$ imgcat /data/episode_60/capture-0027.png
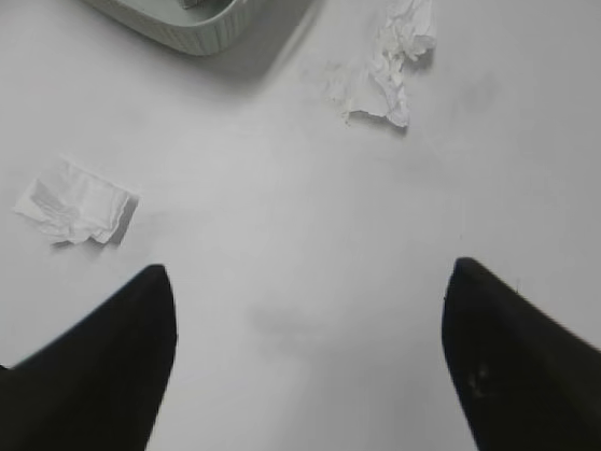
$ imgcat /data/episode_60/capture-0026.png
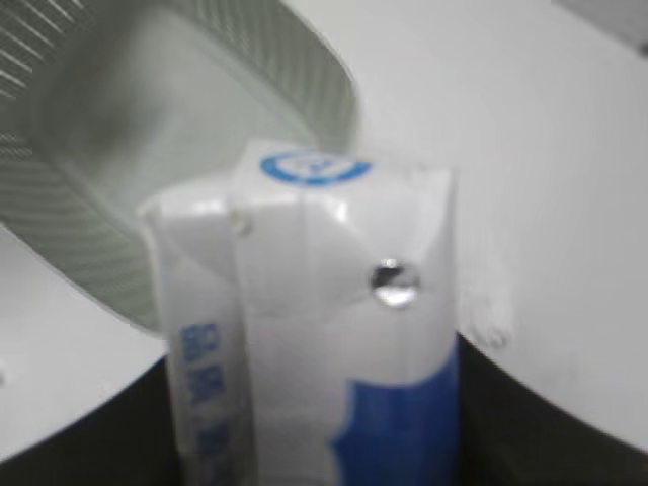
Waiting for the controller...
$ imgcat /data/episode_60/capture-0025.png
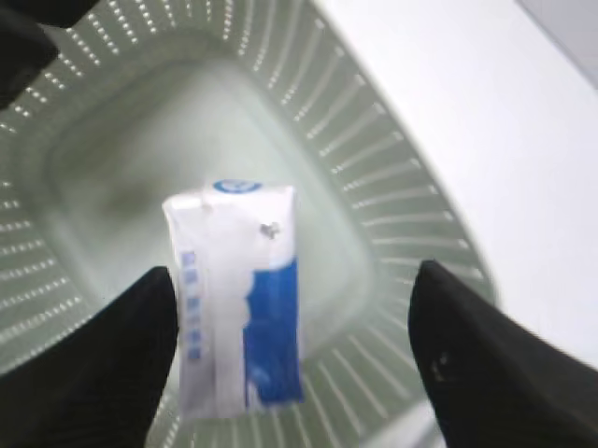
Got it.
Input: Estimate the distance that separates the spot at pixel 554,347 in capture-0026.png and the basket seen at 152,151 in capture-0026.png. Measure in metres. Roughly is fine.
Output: Estimated: 0.31 m.
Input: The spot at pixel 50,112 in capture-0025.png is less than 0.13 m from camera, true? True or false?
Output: False.
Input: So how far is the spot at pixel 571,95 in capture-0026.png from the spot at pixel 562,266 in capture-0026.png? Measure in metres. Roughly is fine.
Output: Looks like 0.12 m.
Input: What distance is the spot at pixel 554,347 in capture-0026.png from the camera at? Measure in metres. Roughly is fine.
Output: About 0.33 m.
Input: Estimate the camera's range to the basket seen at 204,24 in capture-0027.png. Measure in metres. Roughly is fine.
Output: It's about 0.30 m away.
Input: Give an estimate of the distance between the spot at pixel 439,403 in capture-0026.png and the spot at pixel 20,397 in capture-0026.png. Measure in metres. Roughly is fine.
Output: Around 0.37 m.
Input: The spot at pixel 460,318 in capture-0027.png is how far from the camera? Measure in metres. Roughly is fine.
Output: Looks like 0.11 m.
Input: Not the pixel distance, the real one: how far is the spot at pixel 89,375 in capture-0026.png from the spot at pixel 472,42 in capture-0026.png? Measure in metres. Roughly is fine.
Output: Around 0.36 m.
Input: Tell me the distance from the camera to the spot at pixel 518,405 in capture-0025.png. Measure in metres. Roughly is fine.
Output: Depth: 0.07 m.
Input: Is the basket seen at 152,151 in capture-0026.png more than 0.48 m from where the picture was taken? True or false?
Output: False.
